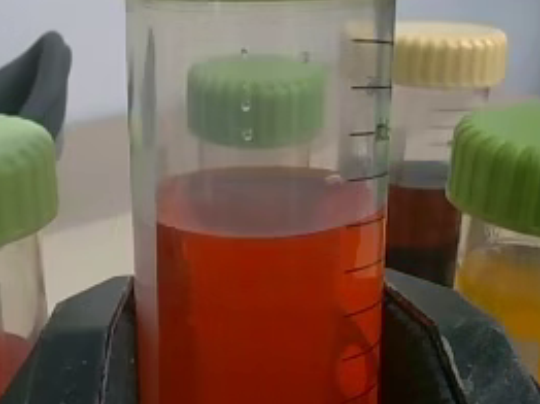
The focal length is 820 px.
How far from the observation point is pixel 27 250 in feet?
0.423

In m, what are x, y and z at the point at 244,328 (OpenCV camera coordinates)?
(-0.003, 0.012, 0.079)

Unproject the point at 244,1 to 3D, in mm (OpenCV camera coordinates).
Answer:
(-2, -18, 75)

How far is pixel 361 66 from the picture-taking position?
0.262 ft

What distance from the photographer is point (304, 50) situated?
77 millimetres

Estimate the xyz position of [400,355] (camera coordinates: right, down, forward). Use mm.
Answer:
(13, 16, 84)

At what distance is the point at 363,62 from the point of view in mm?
80

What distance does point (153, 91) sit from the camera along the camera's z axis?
79 mm

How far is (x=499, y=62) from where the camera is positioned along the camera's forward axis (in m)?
0.219

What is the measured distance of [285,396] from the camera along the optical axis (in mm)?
80

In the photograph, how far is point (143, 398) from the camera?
3.42 inches

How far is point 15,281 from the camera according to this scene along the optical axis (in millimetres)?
128

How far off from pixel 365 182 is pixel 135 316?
2.9cm
